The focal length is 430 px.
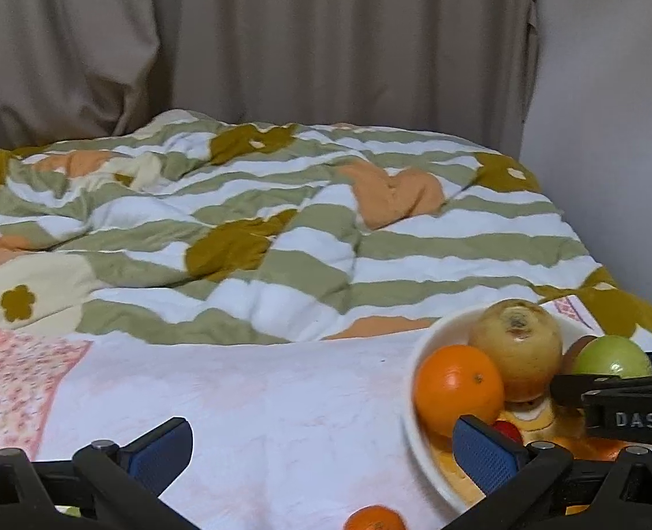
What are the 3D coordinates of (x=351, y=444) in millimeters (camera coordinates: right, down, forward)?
(17, 115, 261)

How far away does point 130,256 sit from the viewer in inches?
27.11

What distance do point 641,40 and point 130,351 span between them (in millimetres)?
1096

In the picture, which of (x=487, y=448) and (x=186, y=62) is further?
(x=186, y=62)

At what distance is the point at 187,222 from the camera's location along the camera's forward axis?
76.5 cm

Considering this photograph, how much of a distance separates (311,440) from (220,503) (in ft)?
0.237

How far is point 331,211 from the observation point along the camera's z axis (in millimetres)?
748

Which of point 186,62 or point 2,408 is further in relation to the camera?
point 186,62

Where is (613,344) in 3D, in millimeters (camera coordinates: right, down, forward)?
(166, 40, 206)

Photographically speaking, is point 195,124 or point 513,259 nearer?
point 513,259

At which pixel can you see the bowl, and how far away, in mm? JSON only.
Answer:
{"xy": [417, 433], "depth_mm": 233}

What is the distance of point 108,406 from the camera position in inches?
10.77

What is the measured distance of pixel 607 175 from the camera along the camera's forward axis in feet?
2.869

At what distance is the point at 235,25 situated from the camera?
1128 mm

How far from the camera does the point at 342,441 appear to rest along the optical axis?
263 millimetres

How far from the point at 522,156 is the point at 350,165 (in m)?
0.684

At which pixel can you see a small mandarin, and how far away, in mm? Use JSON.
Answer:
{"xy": [375, 523], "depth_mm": 194}

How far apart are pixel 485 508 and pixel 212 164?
40.18 inches

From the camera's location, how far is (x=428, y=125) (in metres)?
1.386

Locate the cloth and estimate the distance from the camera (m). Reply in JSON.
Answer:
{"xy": [236, 418], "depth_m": 0.274}
